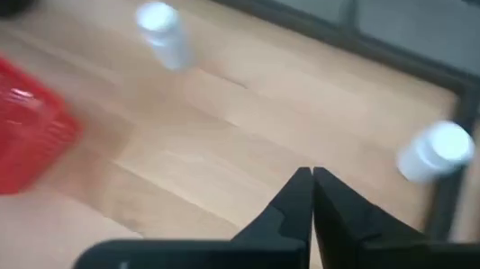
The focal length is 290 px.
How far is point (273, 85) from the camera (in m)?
0.347
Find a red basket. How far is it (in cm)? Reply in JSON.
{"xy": [35, 129], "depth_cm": 26.3}
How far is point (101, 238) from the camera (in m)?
0.278
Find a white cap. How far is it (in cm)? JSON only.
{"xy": [439, 151], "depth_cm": 24.6}
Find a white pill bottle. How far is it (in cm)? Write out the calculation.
Location: (158, 16)
Opposite edges: (151, 2), (177, 69)
Size in the image = sqrt((177 - 151)^2 + (69 - 2)^2) = 72 px
Real size ≈ 7.7 cm
Distance from the camera = focal length * real size / size in the image = 290 * 7.7 / 72 = 31.0 cm
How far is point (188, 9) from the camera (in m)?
0.388
